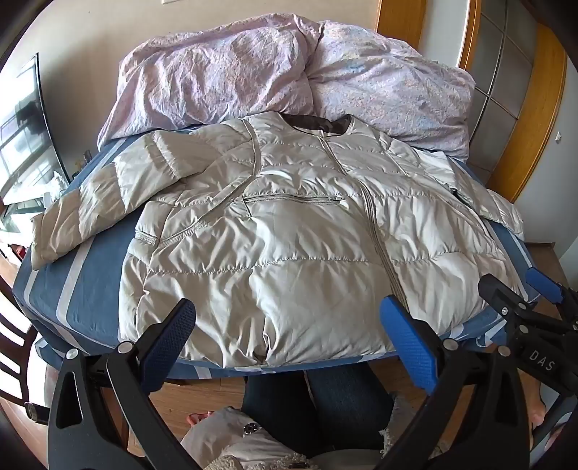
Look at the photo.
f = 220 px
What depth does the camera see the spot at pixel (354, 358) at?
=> The spot at pixel (354, 358) sits about 20.3 cm away.
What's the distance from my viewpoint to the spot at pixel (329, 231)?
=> I'd say 25.4 cm.
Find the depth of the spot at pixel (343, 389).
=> About 35.7 cm from the camera.
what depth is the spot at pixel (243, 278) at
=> Somewhere near 21.0 cm.
